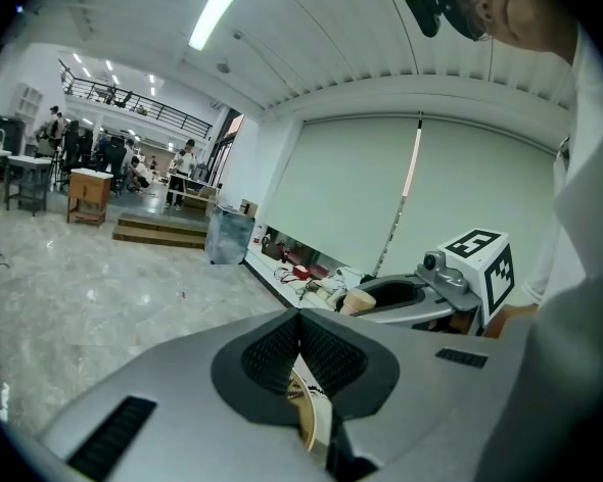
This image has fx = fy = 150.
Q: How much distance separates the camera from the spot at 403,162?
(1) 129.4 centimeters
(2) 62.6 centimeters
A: 1
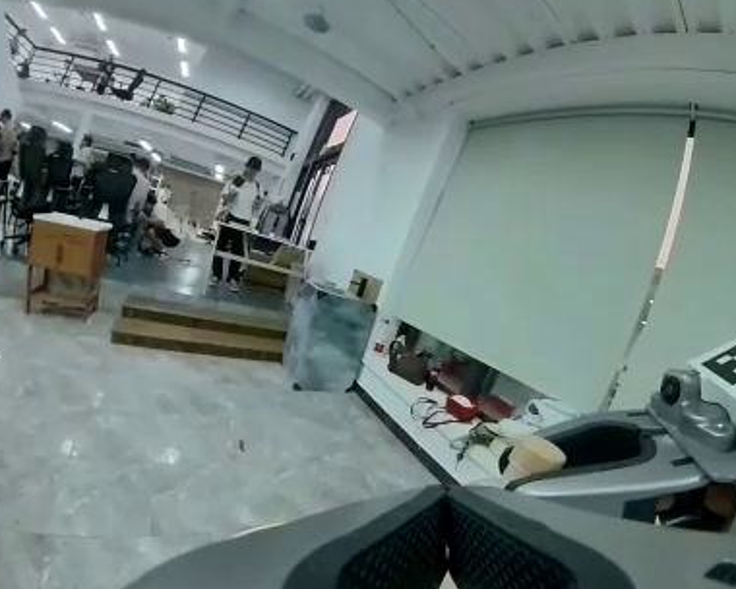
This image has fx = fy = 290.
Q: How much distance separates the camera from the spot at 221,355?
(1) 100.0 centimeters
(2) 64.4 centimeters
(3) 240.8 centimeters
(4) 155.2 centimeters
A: 3
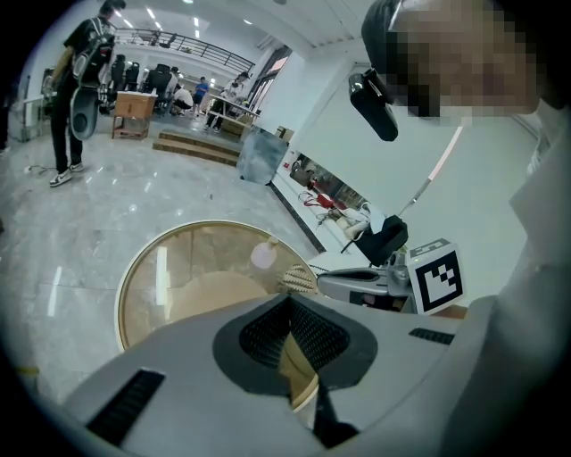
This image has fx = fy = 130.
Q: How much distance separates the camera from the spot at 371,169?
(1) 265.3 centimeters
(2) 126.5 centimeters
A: 2
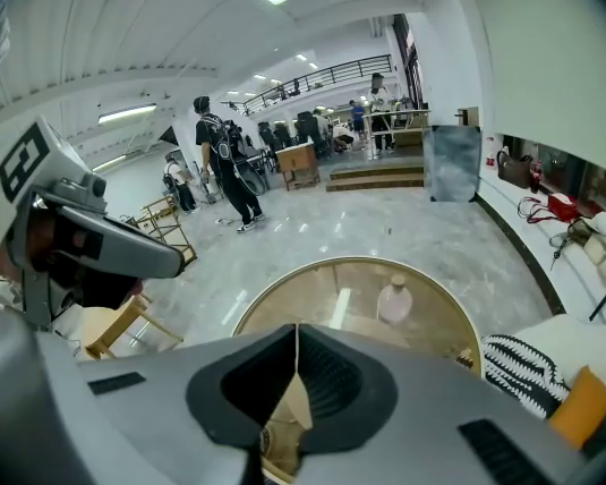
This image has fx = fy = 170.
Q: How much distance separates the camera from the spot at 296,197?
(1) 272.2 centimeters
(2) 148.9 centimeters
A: 1
